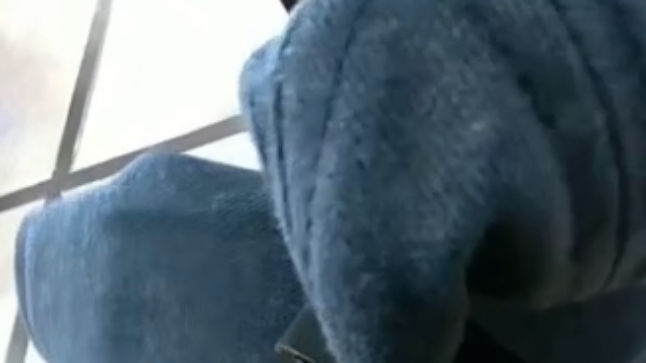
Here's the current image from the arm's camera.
1. Is the point at (214, 105) farther from the camera than the point at (579, 117)?
yep
2. How far away does the point at (46, 143) sit from the point where this was shot? Tell me briefly.
About 91.6 in from the camera.
3. From the camera's point of view, is the point at (380, 97) more than 5 in away?
nope
4. Would you say the point at (453, 111) or the point at (68, 97) is farther from the camera? Tell me briefly.
Probably the point at (68, 97).
5. Quick one: depth of the point at (89, 269)? Tell me briefly.
Estimated at 5.4 in.
6. Say how far the point at (453, 111) is from the point at (46, 143). Tell me briefly.
Approximately 97.3 in.
